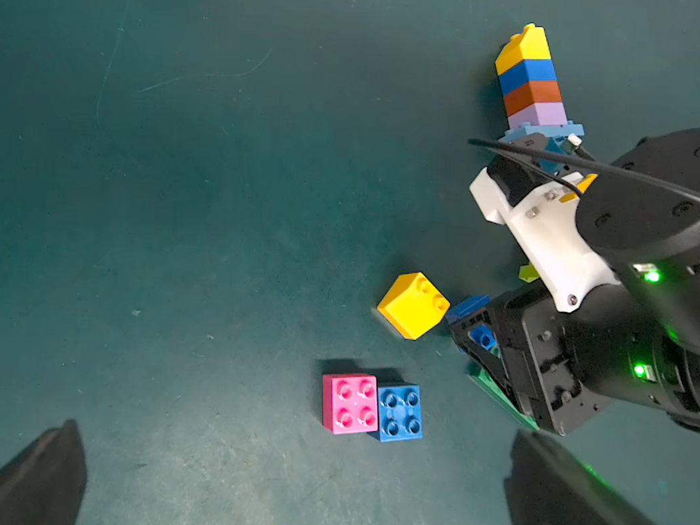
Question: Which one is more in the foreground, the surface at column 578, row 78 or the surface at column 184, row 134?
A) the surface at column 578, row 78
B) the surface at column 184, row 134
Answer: B

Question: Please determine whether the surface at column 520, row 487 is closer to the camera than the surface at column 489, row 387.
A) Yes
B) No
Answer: A

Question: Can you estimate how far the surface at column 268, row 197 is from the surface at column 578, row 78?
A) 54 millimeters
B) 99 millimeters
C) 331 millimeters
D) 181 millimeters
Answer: C

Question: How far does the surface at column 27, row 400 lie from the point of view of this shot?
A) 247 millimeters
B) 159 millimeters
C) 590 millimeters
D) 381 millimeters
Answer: A

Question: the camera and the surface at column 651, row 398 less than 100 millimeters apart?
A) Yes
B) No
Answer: B

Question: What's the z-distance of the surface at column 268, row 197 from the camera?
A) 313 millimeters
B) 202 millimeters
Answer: A

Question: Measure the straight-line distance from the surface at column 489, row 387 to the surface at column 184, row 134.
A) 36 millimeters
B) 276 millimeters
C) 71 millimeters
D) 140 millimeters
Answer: B

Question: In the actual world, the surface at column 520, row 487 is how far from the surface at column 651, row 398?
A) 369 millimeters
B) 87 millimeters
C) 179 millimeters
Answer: C

